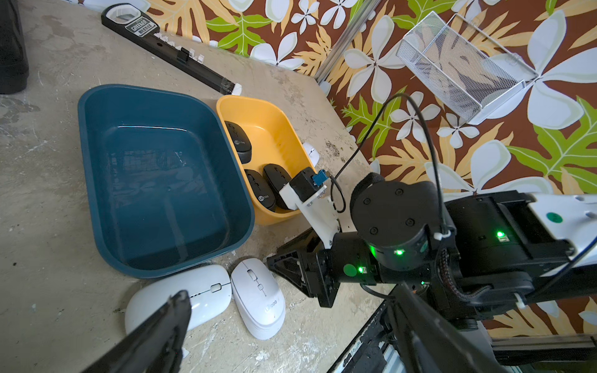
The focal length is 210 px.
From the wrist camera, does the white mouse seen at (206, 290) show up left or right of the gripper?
Left
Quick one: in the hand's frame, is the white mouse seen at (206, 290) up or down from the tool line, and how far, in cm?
Down: 13.1 cm
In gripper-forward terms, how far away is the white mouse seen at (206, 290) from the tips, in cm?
~10.5 cm
